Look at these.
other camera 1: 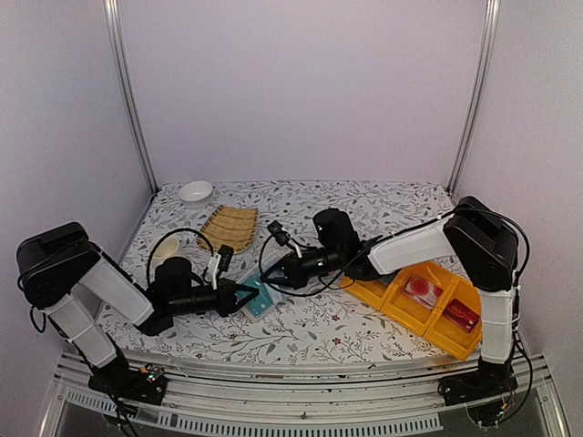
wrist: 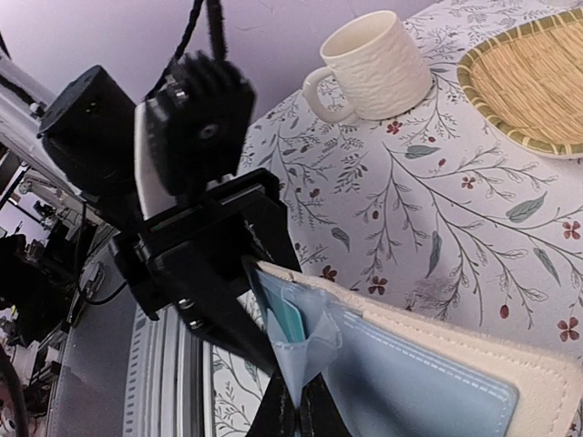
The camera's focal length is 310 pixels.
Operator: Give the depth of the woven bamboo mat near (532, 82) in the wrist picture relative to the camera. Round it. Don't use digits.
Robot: twenty centimetres
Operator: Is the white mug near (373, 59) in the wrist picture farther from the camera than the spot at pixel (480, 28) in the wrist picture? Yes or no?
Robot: no
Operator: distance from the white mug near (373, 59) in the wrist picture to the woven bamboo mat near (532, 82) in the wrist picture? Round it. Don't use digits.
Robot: fifteen centimetres
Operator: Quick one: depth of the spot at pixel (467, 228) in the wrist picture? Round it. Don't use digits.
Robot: nineteen centimetres
